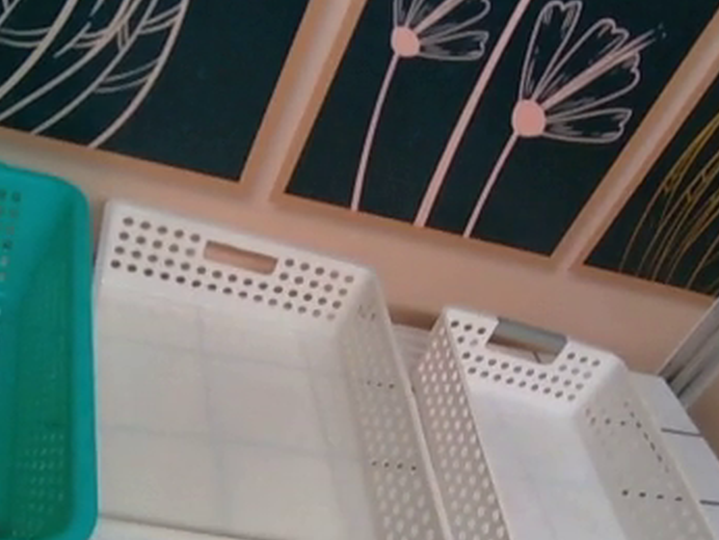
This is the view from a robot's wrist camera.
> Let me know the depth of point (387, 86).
0.715 meters
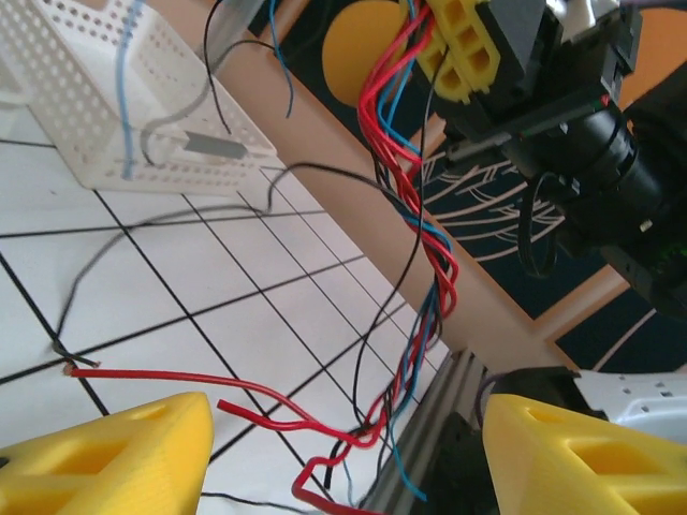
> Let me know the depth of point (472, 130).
0.222 meters
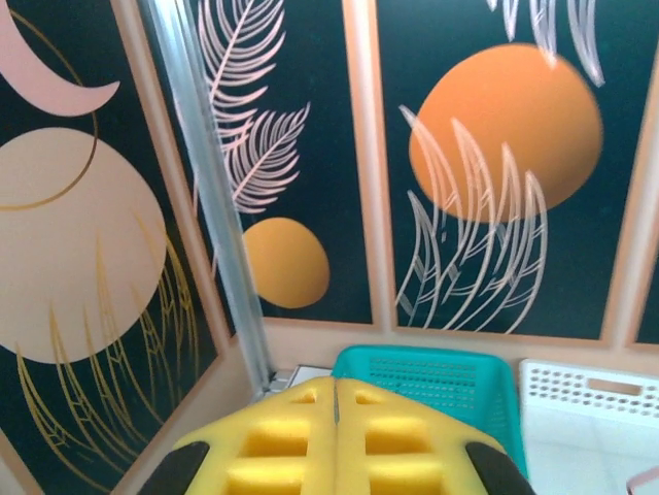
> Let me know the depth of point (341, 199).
0.629 meters
